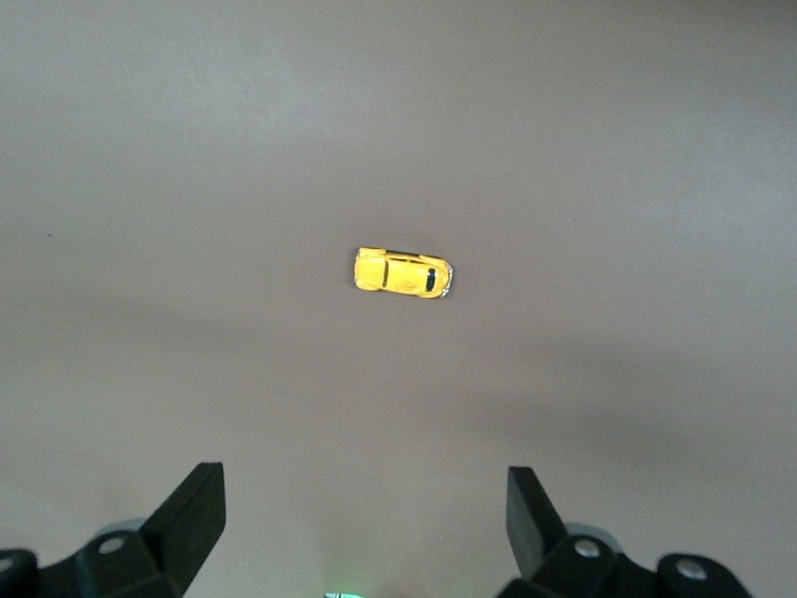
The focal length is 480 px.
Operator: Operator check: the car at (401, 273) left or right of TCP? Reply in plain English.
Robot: The car at (401, 273) lies to the gripper's right.
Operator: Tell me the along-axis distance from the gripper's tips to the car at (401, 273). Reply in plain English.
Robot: Looking down the gripper's axis, the fingertips are behind the car at (401, 273) by 36.5 centimeters.
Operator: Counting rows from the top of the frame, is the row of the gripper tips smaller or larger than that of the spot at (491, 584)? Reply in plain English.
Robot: The row number is smaller for the gripper tips.
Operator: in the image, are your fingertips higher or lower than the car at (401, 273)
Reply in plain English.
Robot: In the image, the fingertips appear lower than the car at (401, 273).
